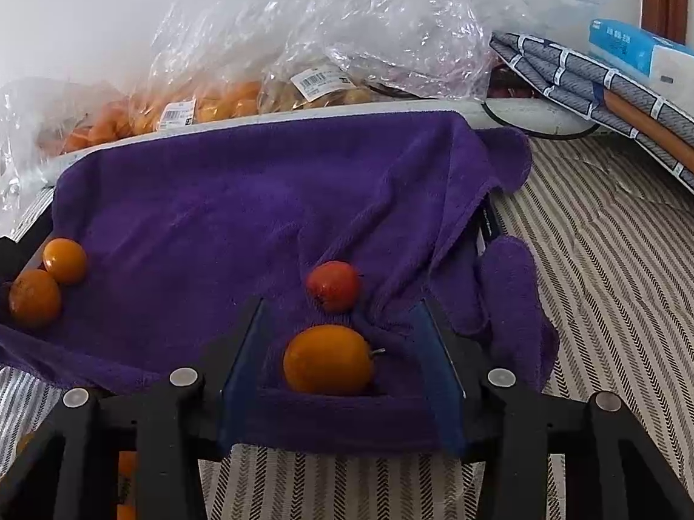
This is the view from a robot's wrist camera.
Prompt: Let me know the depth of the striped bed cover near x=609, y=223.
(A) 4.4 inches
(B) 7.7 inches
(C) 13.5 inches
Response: (B)

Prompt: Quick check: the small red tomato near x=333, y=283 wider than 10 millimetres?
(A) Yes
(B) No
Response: (A)

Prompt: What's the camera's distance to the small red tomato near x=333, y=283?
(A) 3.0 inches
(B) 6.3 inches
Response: (B)

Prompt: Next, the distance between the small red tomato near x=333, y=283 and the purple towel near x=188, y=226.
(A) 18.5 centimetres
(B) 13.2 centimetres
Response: (B)

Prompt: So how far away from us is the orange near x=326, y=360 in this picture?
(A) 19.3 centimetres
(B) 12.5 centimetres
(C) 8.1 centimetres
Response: (B)

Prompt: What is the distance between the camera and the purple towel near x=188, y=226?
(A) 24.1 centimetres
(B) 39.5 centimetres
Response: (A)

